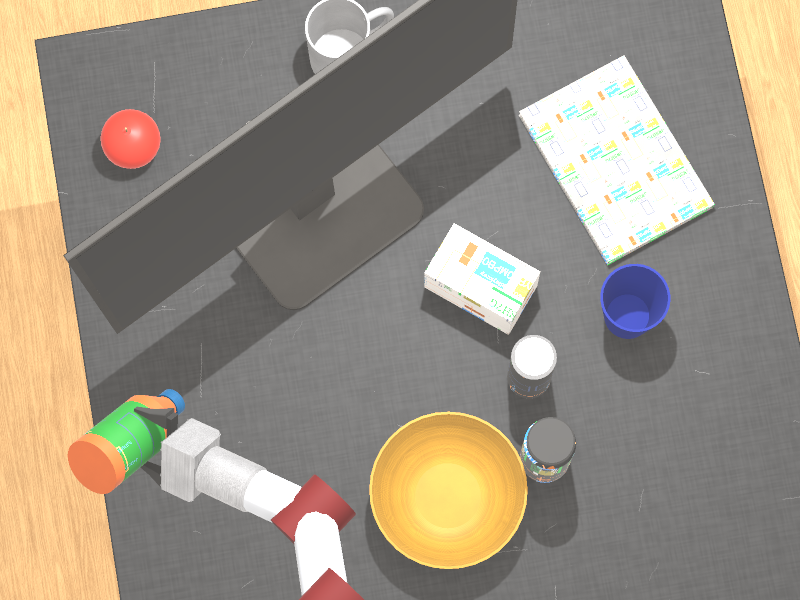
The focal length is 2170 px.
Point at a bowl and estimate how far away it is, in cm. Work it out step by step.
Position in the image: (448, 490)
Endpoints: (378, 455), (518, 525)
Apparent size = sqrt((518 - 378)^2 + (525 - 455)^2) = 157 px
True size ≈ 18.6 cm
Depth = focal length * true size / apparent size = 2170 * 18.6 / 157 = 257.1 cm
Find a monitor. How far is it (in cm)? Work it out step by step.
Position in the image: (299, 172)
Endpoints: (115, 330), (511, 46)
Apparent size = sqrt((511 - 115)^2 + (330 - 46)^2) = 487 px
True size ≈ 57.9 cm
Depth = focal length * true size / apparent size = 2170 * 57.9 / 487 = 258.0 cm
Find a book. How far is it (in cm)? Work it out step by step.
Position in the image: (616, 160)
Endpoints: (571, 83), (661, 235)
Apparent size = sqrt((661 - 571)^2 + (235 - 83)^2) = 177 px
True size ≈ 22.4 cm
Depth = focal length * true size / apparent size = 2170 * 22.4 / 177 = 274.6 cm
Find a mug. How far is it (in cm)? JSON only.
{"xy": [338, 29], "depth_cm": 273.9}
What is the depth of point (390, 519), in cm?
257.6
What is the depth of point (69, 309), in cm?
343.4
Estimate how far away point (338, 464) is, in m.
2.622
